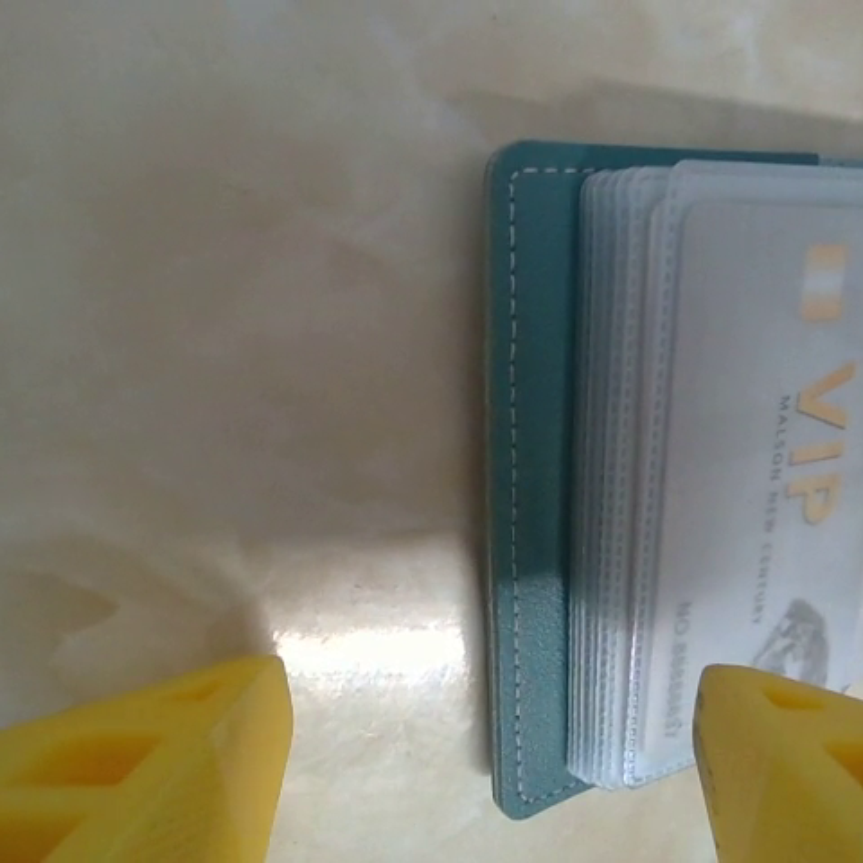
- the pale VIP card near 806,470 ahead of fingertips along the gripper's axis: 2.9cm
- the pale VIP card near 806,470 offset above or below gripper aim (wrist camera): 1.8cm up
- left or right from the jaws to the pale VIP card near 806,470: right
